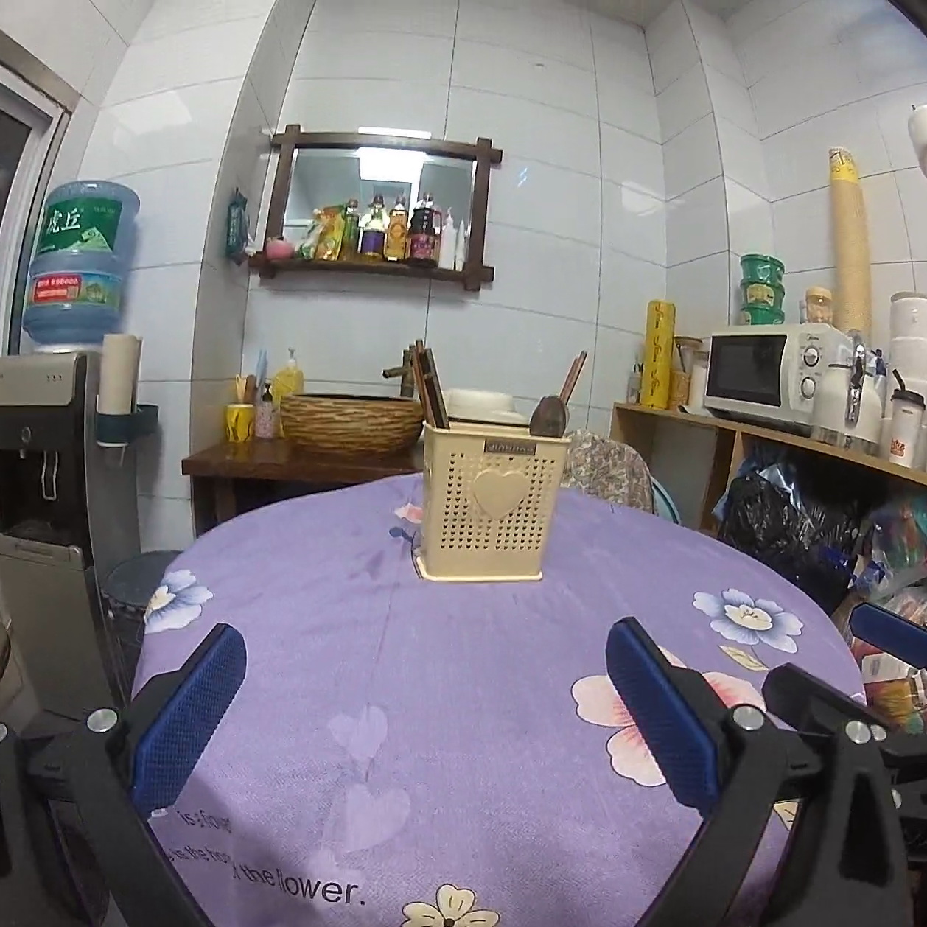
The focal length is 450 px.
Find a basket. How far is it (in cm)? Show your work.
Pixel: (491, 480)
Edge pixels: (424, 498), (553, 509)
Size in pixels = sqrt((553 - 424)**2 + (509 - 498)**2) = 129 px
Real size ~ 13.5 cm
Depth = focal length * real size / size in pixels = 450 * 13.5 / 129 = 47.1 cm
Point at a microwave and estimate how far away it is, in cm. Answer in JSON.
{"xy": [765, 371], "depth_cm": 87.0}
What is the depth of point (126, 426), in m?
0.794
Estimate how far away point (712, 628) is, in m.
0.375
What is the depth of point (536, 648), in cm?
34.8
